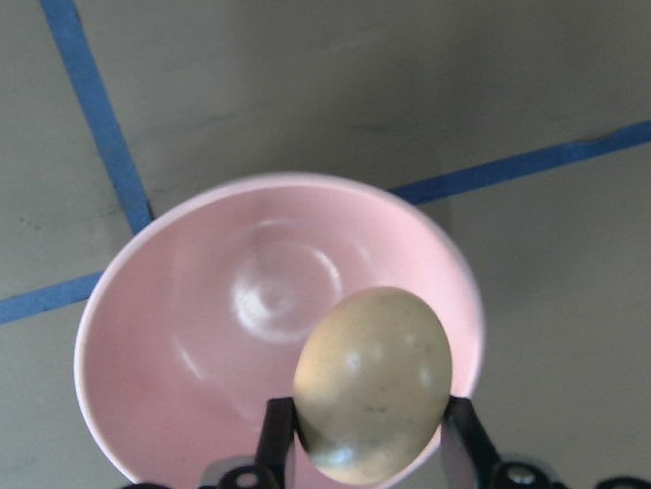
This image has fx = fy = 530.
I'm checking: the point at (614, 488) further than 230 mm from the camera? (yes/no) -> No.
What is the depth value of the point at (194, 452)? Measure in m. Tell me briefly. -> The point at (194, 452) is at a depth of 0.202 m.
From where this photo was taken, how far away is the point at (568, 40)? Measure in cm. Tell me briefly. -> The z-distance from the camera to the point at (568, 40) is 20.5 cm.
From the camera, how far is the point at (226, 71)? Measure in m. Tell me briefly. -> The camera sees the point at (226, 71) at a depth of 0.190 m.
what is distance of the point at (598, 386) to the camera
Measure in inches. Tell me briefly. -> From the lens, the point at (598, 386) is about 10.9 in away.
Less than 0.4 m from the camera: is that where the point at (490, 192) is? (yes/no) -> Yes.
